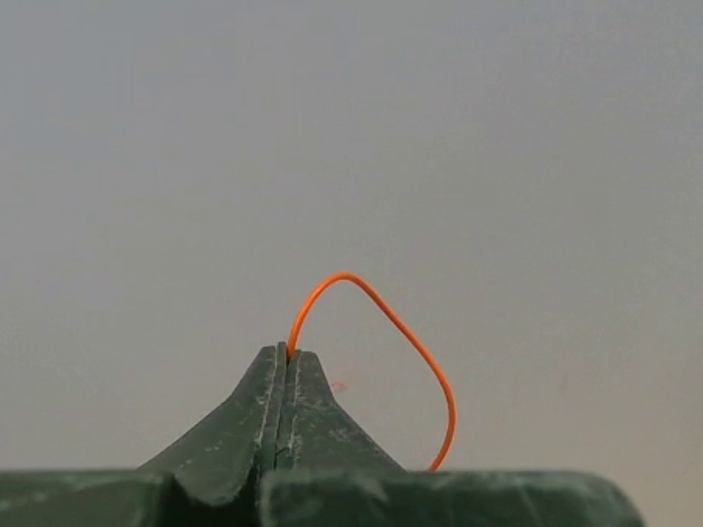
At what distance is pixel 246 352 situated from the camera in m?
0.488

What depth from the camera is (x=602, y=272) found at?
0.550 metres

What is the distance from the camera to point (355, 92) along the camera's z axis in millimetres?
432

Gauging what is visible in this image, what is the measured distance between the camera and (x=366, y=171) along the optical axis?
45.7 centimetres

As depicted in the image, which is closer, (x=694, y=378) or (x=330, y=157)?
(x=330, y=157)

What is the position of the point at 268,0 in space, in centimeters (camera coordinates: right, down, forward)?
(-5.4, -16.8, 39.4)

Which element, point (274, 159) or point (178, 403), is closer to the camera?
point (274, 159)

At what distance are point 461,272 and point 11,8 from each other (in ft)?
1.215

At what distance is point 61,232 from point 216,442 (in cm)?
37.9

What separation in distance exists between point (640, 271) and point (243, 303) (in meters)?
0.355

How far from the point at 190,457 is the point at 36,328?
41.4 centimetres

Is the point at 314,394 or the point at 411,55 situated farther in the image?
the point at 411,55

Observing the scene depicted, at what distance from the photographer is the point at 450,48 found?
0.438m

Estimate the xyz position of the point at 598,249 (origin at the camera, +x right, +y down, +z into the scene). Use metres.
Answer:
(0.212, -0.012, 0.539)

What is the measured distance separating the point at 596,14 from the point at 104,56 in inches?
13.53

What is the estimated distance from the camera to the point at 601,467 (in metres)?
0.647

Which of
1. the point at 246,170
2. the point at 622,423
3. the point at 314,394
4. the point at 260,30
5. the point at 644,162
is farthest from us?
the point at 622,423

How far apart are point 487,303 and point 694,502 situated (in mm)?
407

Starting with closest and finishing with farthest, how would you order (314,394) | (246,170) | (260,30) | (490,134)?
(314,394), (260,30), (246,170), (490,134)

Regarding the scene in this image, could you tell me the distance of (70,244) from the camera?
1.375ft

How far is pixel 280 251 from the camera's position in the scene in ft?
1.518

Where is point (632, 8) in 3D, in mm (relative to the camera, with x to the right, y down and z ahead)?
(203, -185, 461)

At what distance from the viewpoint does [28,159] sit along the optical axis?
0.391 m
